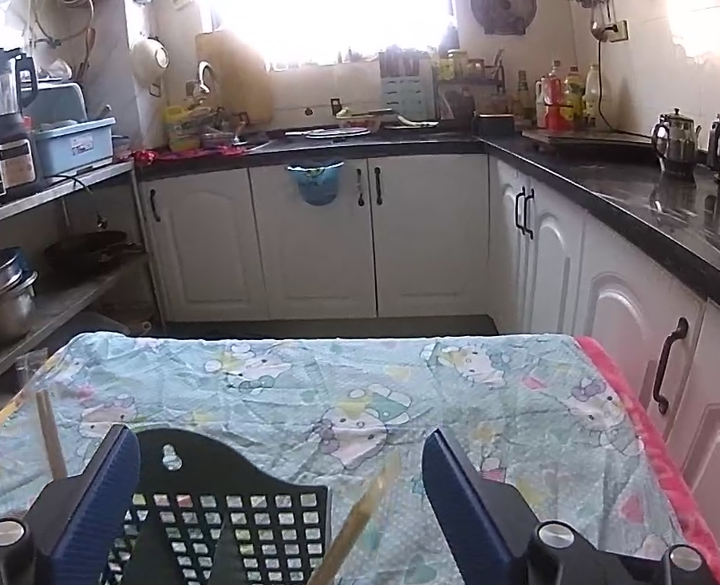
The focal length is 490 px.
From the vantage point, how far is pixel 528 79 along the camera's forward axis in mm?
1902

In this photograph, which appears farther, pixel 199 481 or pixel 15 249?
pixel 15 249

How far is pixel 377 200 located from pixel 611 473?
136.5 cm

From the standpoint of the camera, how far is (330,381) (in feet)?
1.869

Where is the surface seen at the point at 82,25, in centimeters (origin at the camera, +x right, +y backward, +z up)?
(-108.8, -156.6, 113.0)

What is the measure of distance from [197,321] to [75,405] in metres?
1.365

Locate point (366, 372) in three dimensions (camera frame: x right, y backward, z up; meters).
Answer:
(0.009, -0.587, -0.096)

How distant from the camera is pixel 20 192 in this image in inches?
41.87

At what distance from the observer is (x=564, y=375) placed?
1.797 ft

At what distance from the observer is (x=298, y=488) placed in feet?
0.846

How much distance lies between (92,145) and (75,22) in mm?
681

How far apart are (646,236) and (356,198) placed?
119.3 centimetres

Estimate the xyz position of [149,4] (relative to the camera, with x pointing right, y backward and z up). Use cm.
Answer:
(-91.2, -183.4, 135.9)

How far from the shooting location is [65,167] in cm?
130.5

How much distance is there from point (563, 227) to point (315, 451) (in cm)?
73.3

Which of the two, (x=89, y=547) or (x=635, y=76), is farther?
(x=635, y=76)

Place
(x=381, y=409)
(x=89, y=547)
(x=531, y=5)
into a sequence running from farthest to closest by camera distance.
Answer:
(x=531, y=5)
(x=381, y=409)
(x=89, y=547)

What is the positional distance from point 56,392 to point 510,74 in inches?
79.91

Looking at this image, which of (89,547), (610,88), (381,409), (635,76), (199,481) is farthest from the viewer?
(610,88)

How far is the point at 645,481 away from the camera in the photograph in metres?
0.367

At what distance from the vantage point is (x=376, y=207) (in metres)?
1.667

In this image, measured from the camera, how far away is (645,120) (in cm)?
140.3
